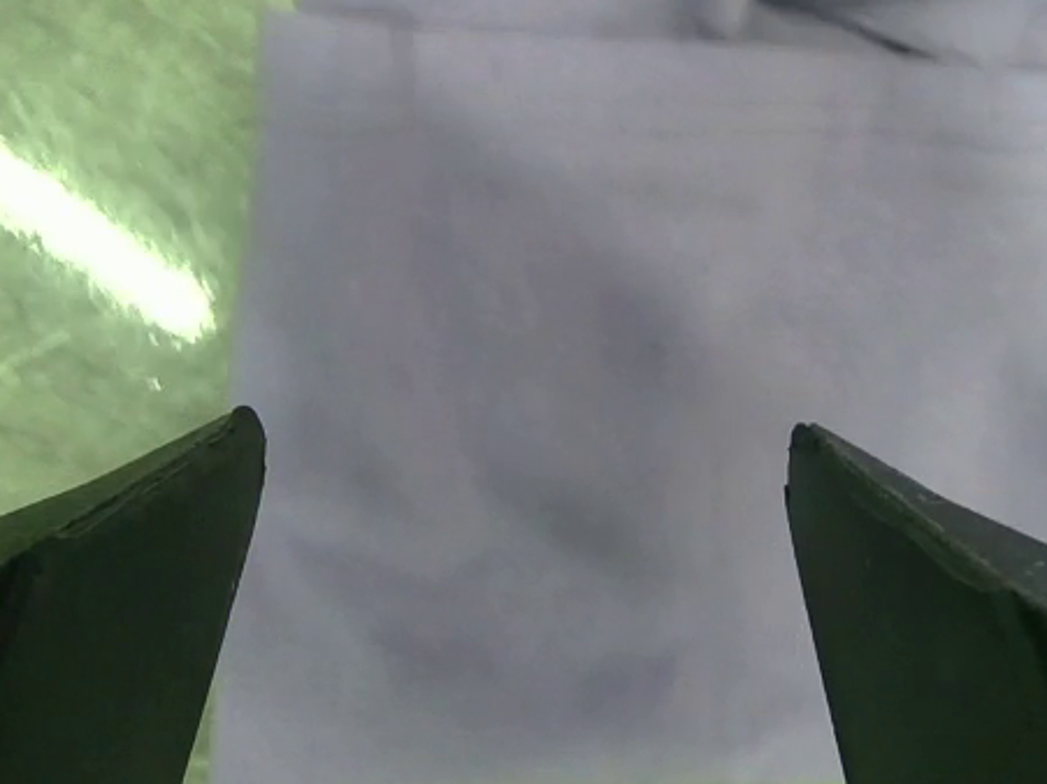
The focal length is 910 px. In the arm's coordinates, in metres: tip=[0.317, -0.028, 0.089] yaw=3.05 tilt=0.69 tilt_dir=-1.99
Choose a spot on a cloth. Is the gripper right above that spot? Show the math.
Cloth: pixel (611, 216)
Going straight down, the gripper lands at: (455, 334)
Offset right in the image ≈ 0.039 m
Offset up in the image ≈ 0.029 m
Image right, in the arm's axes = (cos(yaw), sin(yaw)) = (cos(3.05), sin(3.05)) = (-0.996, 0.091)
Image up, in the arm's axes = (-sin(yaw), cos(yaw)) = (-0.091, -0.996)
Move = offset right × image right + offset up × image up = 0.039 × (-0.996, 0.091) + 0.029 × (-0.091, -0.996) = (-0.041, -0.025) m
Target = tip + move = (0.317, -0.028) + (-0.041, -0.025) = (0.276, -0.053) m
Distance to move = √((-0.041)² + (-0.025)²) = 0.048 m
Lined up (within 0.02 m)? 0.048 ≥ 0.02, so no
